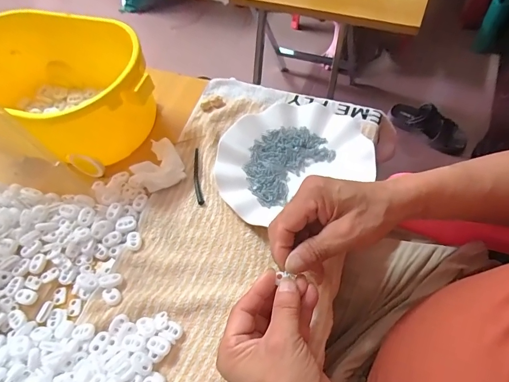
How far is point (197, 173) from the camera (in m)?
0.434
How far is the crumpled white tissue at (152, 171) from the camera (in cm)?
43.1
